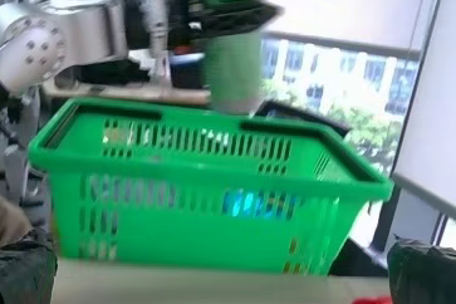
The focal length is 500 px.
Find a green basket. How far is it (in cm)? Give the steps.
Position in the image: (204, 197)
Edges: (45, 173), (372, 202)
Apparent size = √((372 − 45)² + (202 − 173)²) = 328 px
Real size ≈ 35.6 cm
Depth = focal length × real size ÷ apparent size = 500 × 35.6 ÷ 328 = 54.3 cm
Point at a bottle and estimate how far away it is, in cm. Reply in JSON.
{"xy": [234, 68], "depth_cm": 40.4}
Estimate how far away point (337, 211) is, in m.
0.553
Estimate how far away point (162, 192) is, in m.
0.544
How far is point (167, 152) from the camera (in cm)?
80.5
